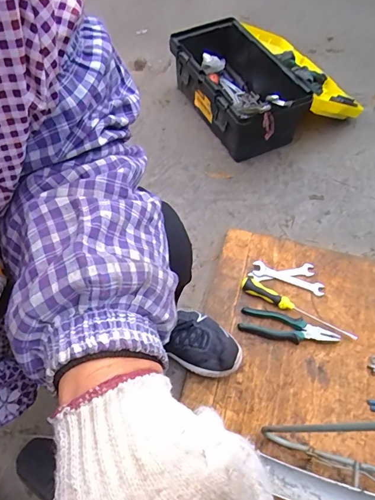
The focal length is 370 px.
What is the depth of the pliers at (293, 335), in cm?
77.1
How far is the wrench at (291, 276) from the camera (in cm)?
83.8
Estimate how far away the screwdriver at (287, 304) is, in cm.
78.7
